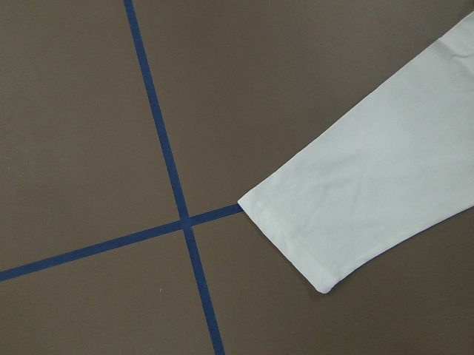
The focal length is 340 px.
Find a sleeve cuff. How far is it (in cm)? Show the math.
Pixel: (296, 237)
Opposite edges: (245, 195), (331, 287)
Size in pixels = √((331 − 245)² + (287 − 195)²) = 126 px
True size ≈ 12.8 cm
Distance from the camera = focal length × true size ÷ size in pixels = 340 × 12.8 ÷ 126 = 34.5 cm
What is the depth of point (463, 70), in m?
0.387
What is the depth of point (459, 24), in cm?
39.6
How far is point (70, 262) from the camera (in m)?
0.361
